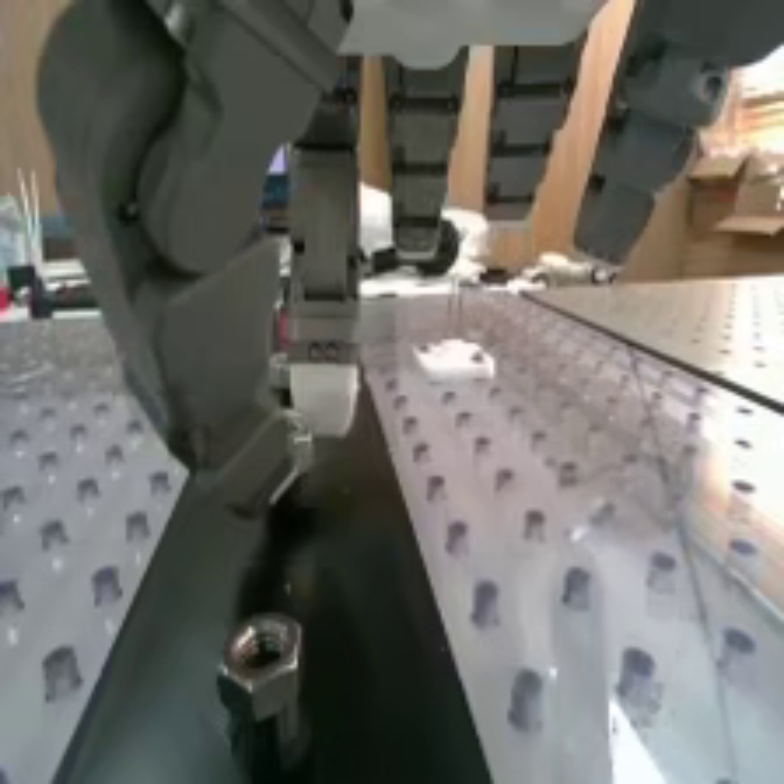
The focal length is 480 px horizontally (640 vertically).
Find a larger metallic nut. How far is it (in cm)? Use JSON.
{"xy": [260, 666], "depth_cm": 7.9}
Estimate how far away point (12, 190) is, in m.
2.312
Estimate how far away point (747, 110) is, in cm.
289.6
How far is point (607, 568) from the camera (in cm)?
12.8
